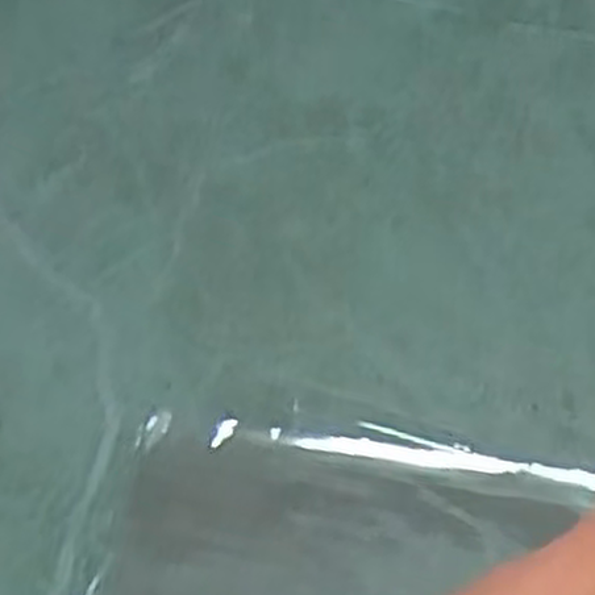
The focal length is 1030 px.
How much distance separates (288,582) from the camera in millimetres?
405

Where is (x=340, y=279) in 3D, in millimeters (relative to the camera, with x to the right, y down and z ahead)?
(20, -8, 475)

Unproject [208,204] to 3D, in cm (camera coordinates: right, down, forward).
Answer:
(-4.4, -4.7, 51.6)

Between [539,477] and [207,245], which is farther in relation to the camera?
[207,245]

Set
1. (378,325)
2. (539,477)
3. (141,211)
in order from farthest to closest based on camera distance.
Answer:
(141,211) > (378,325) > (539,477)

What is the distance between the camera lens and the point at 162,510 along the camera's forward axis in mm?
423

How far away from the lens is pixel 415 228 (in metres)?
0.490

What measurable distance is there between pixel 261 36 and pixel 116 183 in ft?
0.392

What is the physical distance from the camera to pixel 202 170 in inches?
20.73

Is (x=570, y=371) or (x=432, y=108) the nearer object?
(x=570, y=371)

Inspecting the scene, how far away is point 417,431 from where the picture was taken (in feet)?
1.385

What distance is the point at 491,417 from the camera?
1.402 ft

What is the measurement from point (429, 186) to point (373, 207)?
1.23 inches

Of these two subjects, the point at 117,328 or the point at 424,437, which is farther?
the point at 117,328

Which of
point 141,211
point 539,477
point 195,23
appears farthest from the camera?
point 195,23

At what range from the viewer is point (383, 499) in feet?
1.357

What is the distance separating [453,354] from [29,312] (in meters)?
0.196

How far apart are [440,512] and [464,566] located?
22 mm

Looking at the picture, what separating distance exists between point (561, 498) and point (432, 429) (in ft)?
0.190

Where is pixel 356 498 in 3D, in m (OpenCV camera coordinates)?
(0.024, 0.079, 0.416)

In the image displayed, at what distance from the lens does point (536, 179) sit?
498mm

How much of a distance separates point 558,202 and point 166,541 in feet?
0.774

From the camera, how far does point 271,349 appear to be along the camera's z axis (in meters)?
0.457
